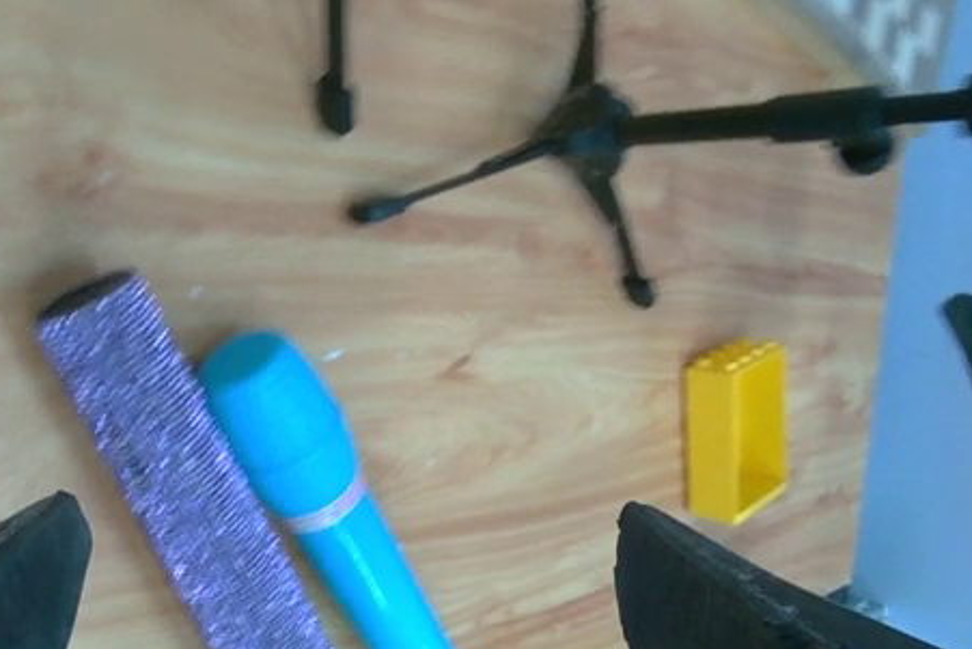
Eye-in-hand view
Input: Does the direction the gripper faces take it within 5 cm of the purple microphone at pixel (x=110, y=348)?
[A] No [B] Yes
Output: A
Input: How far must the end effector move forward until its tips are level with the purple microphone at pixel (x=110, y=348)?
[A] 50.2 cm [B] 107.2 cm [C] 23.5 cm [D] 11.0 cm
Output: D
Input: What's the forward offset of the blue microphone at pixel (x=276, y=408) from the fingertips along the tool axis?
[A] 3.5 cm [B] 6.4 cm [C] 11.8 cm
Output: C
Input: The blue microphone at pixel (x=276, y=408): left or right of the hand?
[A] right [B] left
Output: B
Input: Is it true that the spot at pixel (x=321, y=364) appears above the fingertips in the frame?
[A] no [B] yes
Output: B
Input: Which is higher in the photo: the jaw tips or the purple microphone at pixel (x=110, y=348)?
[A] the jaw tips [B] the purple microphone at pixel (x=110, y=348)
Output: B
